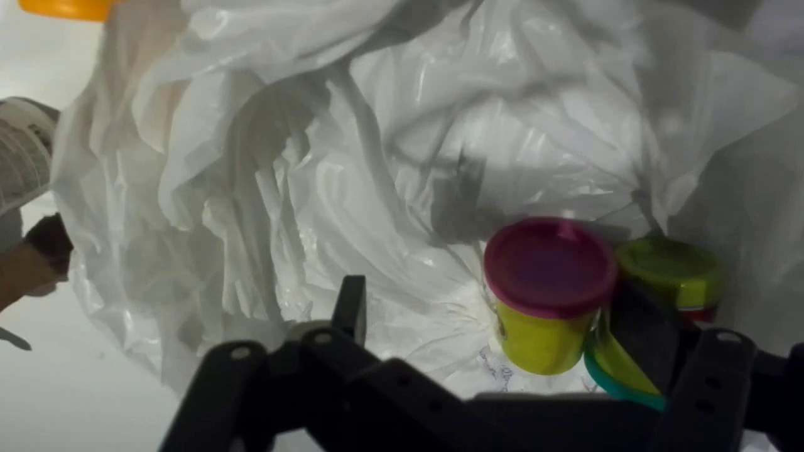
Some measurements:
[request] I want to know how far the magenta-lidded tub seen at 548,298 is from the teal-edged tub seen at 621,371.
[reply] 1.9 inches.
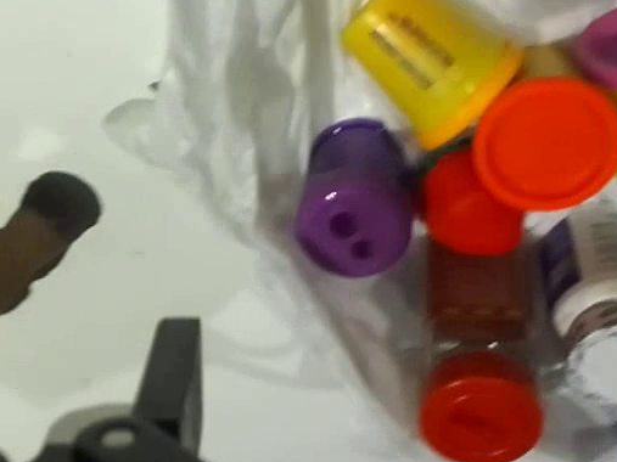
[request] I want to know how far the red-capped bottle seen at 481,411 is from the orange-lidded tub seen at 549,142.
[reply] 3.9 inches.
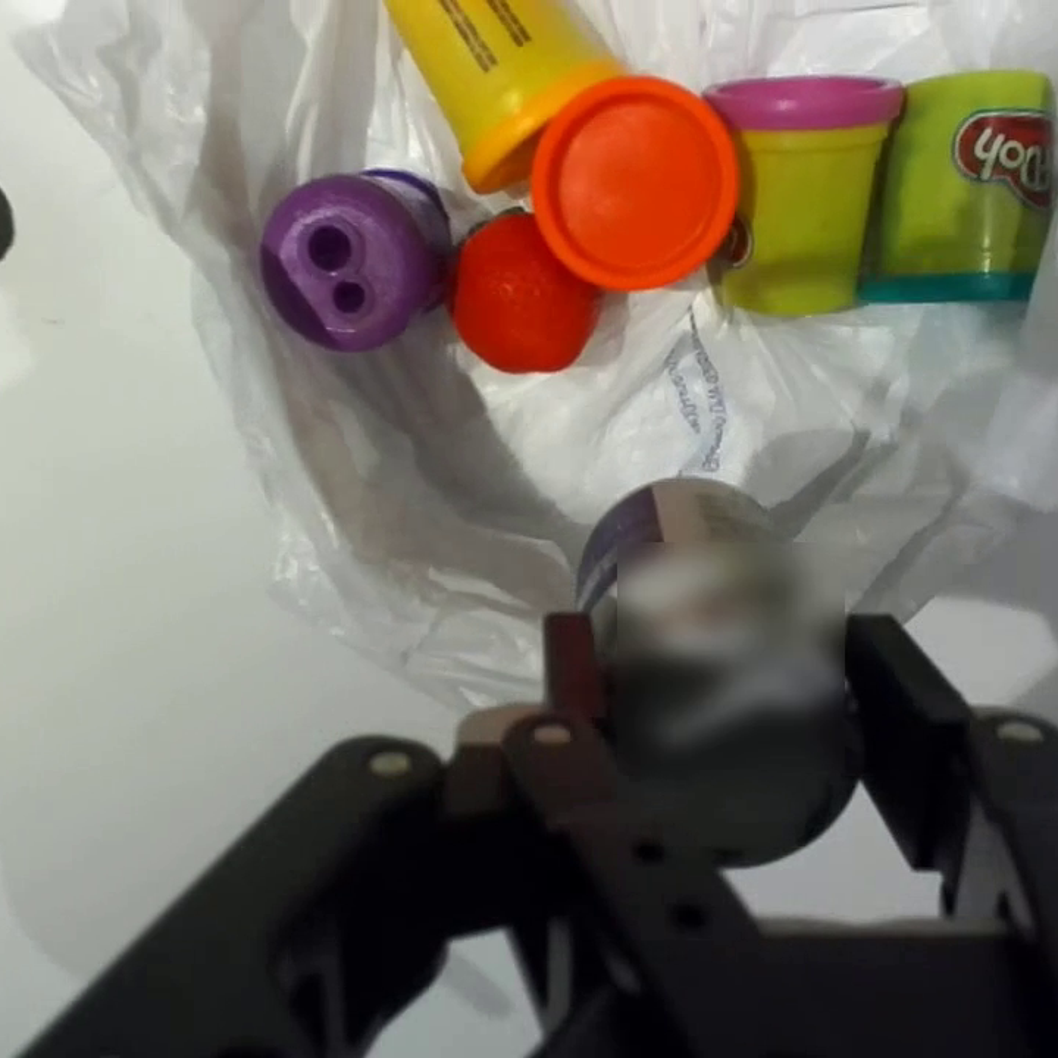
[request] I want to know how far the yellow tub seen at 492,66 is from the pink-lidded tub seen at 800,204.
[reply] 3.3 inches.
